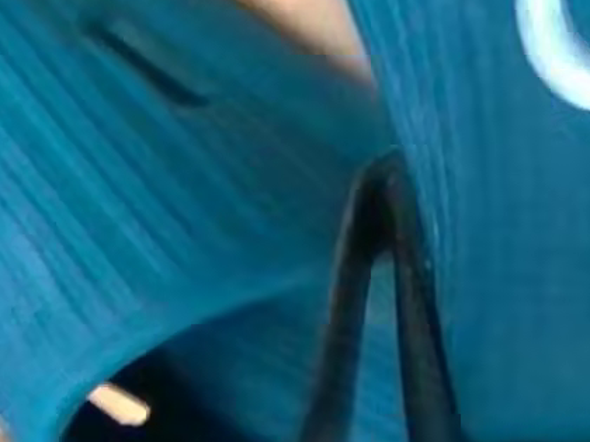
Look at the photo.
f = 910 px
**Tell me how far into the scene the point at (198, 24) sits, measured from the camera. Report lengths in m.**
Looks like 0.168 m.

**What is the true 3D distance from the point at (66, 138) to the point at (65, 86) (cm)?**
Best guess: 1.0 cm.

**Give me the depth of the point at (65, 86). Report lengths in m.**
Roughly 0.152 m.

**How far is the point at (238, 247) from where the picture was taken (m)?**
About 0.132 m from the camera.

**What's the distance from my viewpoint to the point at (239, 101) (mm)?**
Estimated at 158 mm.

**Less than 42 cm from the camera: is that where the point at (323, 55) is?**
Yes.

